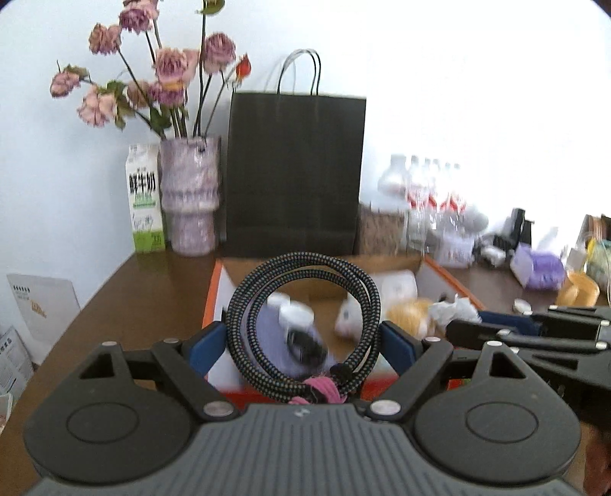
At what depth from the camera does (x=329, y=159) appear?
0.51 meters

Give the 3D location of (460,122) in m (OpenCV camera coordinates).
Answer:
(0.399, -0.336, 0.585)

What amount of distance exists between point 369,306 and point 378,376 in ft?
0.34

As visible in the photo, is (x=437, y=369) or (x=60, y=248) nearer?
(x=437, y=369)

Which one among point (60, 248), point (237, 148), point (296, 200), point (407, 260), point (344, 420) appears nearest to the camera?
point (344, 420)

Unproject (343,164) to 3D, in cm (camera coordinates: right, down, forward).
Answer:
(7.5, -16.9, 50.8)

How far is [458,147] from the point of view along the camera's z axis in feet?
2.01

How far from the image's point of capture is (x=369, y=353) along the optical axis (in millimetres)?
132

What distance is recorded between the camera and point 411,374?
7.2 cm

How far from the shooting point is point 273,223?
0.55 m

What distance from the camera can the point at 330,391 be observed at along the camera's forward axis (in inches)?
4.44

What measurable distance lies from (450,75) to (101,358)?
2.604ft

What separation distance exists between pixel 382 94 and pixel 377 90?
1.4 centimetres

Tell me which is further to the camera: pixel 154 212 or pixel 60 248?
pixel 60 248

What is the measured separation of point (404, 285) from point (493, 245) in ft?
1.73

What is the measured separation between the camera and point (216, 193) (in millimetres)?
539

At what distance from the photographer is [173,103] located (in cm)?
39.0

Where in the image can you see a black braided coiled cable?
[304,328]
